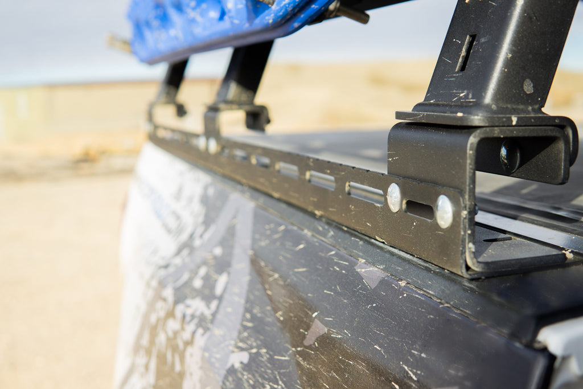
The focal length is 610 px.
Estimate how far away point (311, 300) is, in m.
0.63
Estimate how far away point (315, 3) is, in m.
0.68
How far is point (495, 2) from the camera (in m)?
0.55
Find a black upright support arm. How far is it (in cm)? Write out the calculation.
Location: (241, 89)
Endpoints: (217, 138), (262, 42)
Size in the image = sqrt((262 - 217)^2 + (138 - 42)^2) = 106 px
True size ≈ 18.0 cm
Depth = focal length * true size / size in the image = 610 * 18.0 / 106 = 103.6 cm
